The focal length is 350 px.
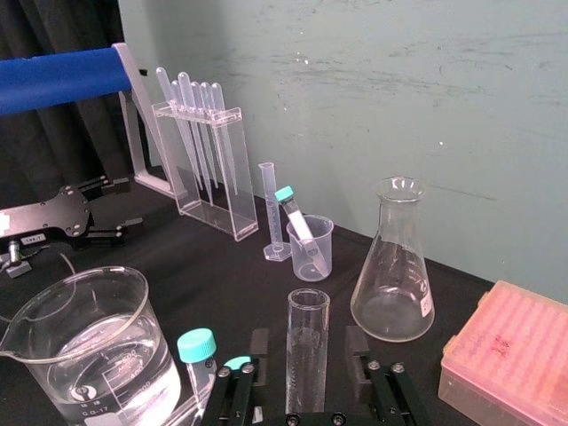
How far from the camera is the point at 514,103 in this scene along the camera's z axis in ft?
1.756

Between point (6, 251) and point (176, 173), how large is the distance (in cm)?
27.3

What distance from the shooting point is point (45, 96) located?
51.2 cm

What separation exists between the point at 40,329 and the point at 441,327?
35.3cm

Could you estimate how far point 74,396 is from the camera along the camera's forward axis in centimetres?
23.3

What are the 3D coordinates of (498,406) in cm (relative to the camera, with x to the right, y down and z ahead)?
(15.0, 13.4, 24.7)

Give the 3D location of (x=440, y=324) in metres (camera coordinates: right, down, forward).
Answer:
(0.158, 0.109, 0.358)

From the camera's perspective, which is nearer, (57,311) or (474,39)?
(57,311)

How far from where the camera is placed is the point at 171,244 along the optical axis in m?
0.536

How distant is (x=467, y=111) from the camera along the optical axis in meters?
0.587

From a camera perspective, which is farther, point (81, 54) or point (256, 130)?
point (256, 130)

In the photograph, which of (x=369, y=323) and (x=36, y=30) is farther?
(x=36, y=30)

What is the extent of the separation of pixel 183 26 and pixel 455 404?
1135mm

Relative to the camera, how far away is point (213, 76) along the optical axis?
1032 millimetres

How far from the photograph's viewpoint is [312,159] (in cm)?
89.1

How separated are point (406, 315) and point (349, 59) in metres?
0.555

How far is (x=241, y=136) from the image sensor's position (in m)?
0.483
